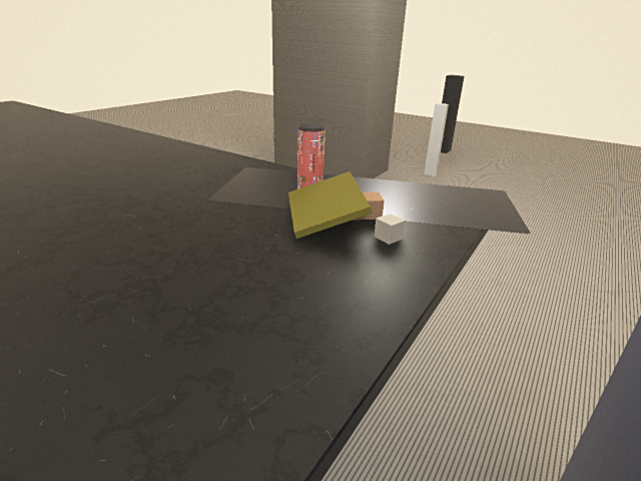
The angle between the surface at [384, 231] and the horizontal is 90 degrees.
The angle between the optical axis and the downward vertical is 63 degrees.
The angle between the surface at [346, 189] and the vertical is 71 degrees.
